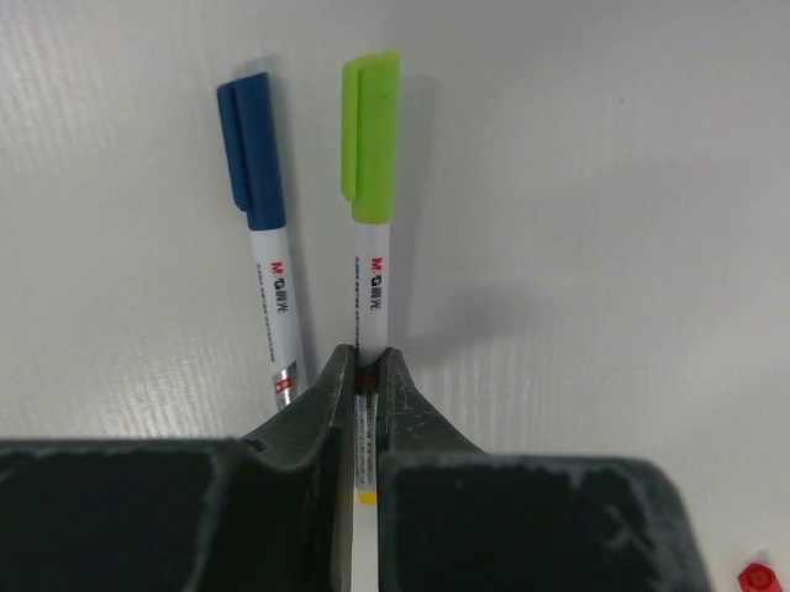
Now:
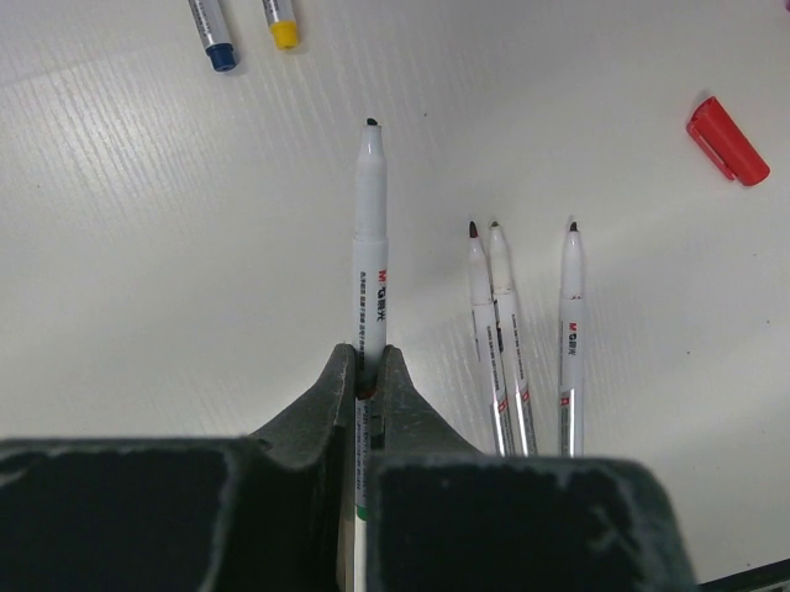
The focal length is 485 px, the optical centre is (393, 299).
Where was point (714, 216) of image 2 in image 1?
out of view
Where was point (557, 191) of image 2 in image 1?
out of view
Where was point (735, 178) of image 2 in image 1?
out of view
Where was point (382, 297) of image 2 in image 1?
moved
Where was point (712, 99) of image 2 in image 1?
[772, 576]
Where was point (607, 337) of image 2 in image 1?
out of view
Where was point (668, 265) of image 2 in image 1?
out of view
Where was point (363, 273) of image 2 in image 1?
moved
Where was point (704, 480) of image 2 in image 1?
out of view
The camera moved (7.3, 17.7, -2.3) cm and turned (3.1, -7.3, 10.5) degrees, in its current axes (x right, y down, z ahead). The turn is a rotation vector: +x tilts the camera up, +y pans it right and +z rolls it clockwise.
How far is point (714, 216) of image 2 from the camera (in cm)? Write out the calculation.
In image 1: out of view, so can't triangulate
Estimated depth ≈ 21.4 cm
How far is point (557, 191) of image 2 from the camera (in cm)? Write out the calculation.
In image 1: out of view, so can't triangulate
Estimated depth ≈ 20.8 cm
